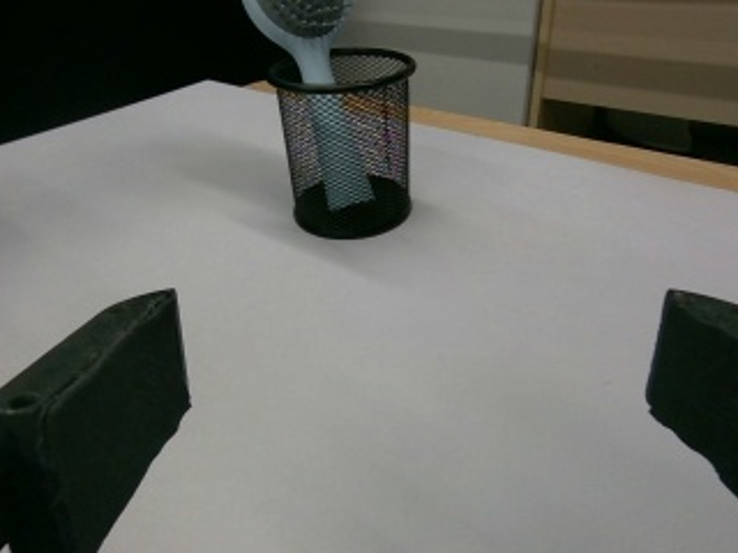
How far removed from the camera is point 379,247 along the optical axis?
31.6cm

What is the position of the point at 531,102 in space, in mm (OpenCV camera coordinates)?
(470, -504, 1443)

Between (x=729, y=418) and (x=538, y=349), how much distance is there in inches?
6.47

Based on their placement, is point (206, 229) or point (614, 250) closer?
point (614, 250)

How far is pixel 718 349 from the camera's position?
0.255 feet

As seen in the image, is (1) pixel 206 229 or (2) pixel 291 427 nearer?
(2) pixel 291 427

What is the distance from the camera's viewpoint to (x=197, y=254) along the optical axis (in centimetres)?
32.1

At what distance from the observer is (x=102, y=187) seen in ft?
1.354

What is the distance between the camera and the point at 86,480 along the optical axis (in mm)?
64

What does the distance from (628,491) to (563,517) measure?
27mm

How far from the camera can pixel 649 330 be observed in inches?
9.60

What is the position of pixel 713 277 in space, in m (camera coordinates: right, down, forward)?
(0.190, 0.001, 0.274)

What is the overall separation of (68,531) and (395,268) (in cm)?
24.7

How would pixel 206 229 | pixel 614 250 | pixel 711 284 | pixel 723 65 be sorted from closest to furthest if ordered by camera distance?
1. pixel 711 284
2. pixel 614 250
3. pixel 206 229
4. pixel 723 65

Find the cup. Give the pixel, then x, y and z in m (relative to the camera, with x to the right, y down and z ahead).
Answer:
[349, 144], at (-0.011, -0.077, 0.290)

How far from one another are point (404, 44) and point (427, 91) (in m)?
0.159

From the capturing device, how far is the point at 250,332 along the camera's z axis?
259 mm

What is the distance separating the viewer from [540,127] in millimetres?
1500
